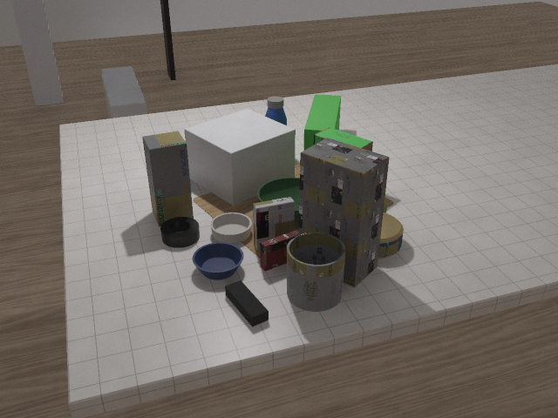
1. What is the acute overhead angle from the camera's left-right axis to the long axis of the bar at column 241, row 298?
around 58 deg
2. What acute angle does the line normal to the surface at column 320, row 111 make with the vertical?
around 0 deg
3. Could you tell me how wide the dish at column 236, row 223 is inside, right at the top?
around 6 cm
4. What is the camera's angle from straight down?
around 59 deg
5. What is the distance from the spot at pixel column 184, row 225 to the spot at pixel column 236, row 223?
around 8 cm
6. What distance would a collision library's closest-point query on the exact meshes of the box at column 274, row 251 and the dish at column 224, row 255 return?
around 2 cm
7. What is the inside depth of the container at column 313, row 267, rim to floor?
around 7 cm
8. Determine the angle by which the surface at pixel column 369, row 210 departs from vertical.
around 0 deg
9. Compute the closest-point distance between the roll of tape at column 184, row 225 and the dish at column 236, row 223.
around 2 cm
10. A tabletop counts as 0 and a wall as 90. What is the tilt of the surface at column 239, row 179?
around 90 deg
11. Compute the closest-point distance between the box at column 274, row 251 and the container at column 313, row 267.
around 4 cm
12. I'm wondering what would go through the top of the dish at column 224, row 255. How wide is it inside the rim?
around 7 cm
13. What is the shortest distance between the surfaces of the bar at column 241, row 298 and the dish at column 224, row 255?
around 2 cm
